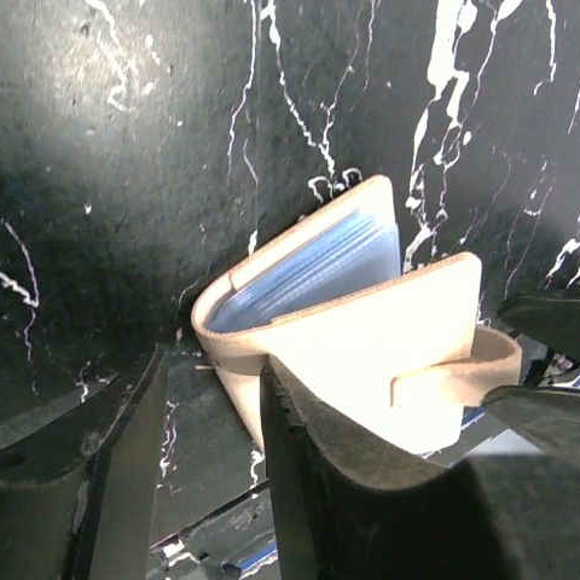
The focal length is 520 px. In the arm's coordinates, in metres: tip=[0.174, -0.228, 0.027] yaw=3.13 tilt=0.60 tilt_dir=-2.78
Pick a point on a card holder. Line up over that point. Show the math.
Card holder: pixel (367, 338)
Spot straight below the gripper: (209, 357)
Error right in the image ≈ 0.039 m
Error up in the image ≈ 0.004 m
Image right, in the arm's axes = (cos(yaw), sin(yaw)) = (cos(3.13), sin(3.13)) = (-1.000, 0.012)
Image up, in the arm's axes = (-sin(yaw), cos(yaw)) = (-0.012, -1.000)
Move = error right × image right + error up × image up = 0.039 × (-1.000, 0.012) + 0.004 × (-0.012, -1.000) = (-0.039, -0.004) m
Goal = tip + move = (0.174, -0.228) + (-0.039, -0.004) = (0.135, -0.232) m
Distance to move = √((-0.039)² + (-0.004)²) = 0.039 m
Lined up to begin with (within 0.02 m)? 0.039 ≥ 0.02, so no
